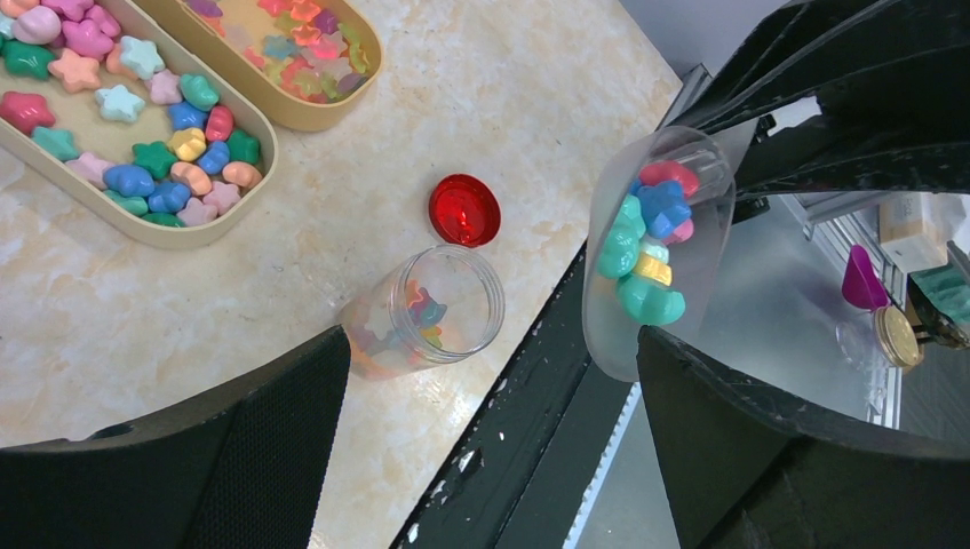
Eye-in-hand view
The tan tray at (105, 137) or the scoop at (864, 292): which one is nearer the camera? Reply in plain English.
Between the tan tray at (105, 137) and the scoop at (864, 292), the one closer to the camera is the tan tray.
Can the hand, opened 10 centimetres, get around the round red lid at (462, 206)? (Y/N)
Y
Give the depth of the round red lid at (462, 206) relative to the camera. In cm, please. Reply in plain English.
Measured from the camera, the round red lid at (462, 206) is 42.6 centimetres away.
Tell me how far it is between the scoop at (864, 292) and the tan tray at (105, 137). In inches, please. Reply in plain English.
The distance from the scoop at (864, 292) to the tan tray at (105, 137) is 35.6 inches.
